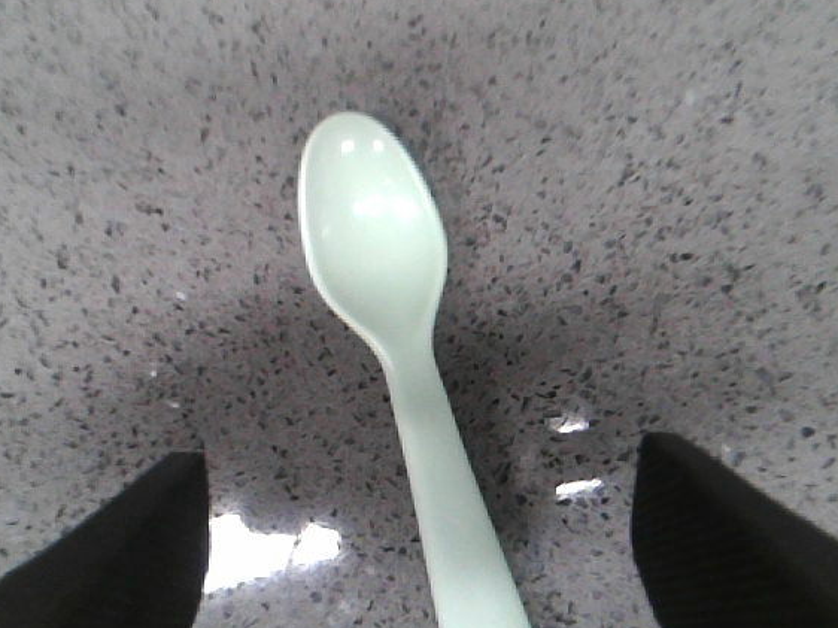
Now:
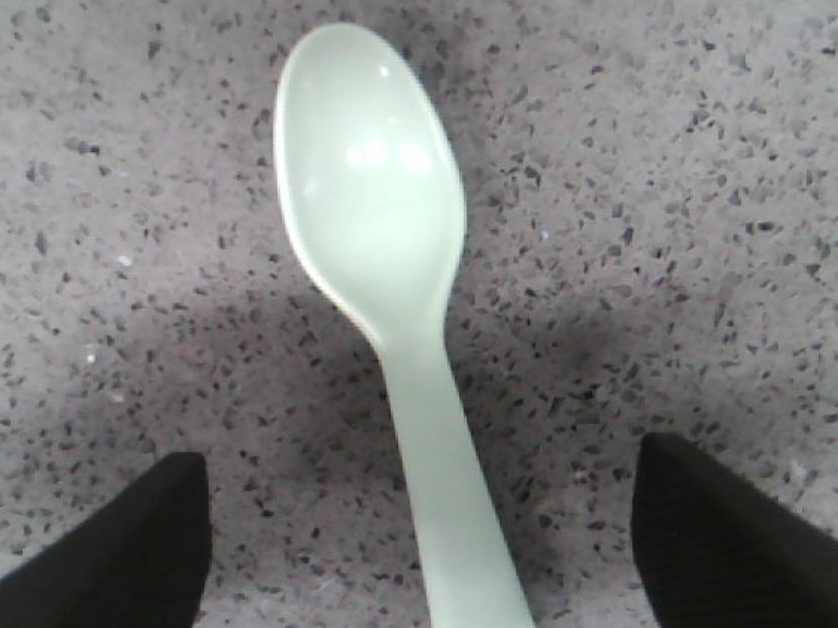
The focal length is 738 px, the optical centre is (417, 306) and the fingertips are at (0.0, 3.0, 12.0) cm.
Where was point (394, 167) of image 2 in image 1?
[390, 218]
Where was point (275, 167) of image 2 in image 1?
[298, 221]
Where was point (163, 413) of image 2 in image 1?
[210, 417]
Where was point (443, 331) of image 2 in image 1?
[432, 348]
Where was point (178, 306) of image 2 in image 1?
[222, 330]
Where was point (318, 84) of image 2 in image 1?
[331, 157]
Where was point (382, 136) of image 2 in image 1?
[380, 194]
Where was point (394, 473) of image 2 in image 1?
[397, 462]
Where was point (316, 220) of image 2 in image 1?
[331, 259]
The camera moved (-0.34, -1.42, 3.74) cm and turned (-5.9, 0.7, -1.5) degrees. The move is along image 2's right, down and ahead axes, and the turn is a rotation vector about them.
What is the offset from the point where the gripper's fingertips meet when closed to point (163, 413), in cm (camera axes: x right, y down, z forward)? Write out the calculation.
Same point in image 1: (210, 417)
Lens distortion: small
With the camera's turn undone = (210, 417) rotated by (5.9, -0.7, 1.5) degrees = (200, 335)
Shift in y = 335 − 413 = -78 px
Pixels from centre = 335 − 306 = 29 px
Depth = (focal length × move down − pixels from centre × move ahead) / shift = (738 × (-1.42) − 29 × 3.74) / (-78) = (-1047.96 − 108.46) / (-78) = -1156.42 / (-78) = 14.8 cm
Right of the camera = (x − centre x) × depth / focal length = (163 − 417) × 14.8 / 738 = -5.1 cm
Down from the camera = (y − centre y) × depth / focal length = (413 − 306) × 14.8 / 738 = 2.1 cm
From the fingertips = (right, down, depth) − fingertips = (-5.1, 2.1, 14.8) − (0.0, 3.0, 12.0) = (-5.1, -0.9, 2.8) cm
If I closed now, would that point be between the fingertips? no
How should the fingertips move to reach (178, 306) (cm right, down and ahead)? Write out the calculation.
Same point in image 1: (222, 330)
Lens distortion: small
With the camera's turn undone = (222, 330) rotated by (5.9, -0.7, 1.5) degrees = (212, 249)
Shift in y = 249 − 306 = -57 px
Pixels from centre = 249 − 306 = -57 px
Depth = (focal length × move down − pixels from centre × move ahead) / shift = (738 × (-1.42) − (-57) × 3.74) / (-57) = (-1047.96 − (-213.18)) / (-57) = -834.78 / (-57) = 14.6 cm
Right of the camera = (x − centre x) × depth / focal length = (178 − 417) × 14.6 / 738 = -4.7 cm
Down from the camera = (y − centre y) × depth / focal length = (306 − 306) × 14.6 / 738 = 0.0 cm
From the fingertips = (right, down, depth) − fingertips = (-4.7, 0.0, 14.6) − (0.0, 3.0, 12.0) = (-4.7, -3.0, 2.6) cm
If I closed now, would that point be between the fingertips? no
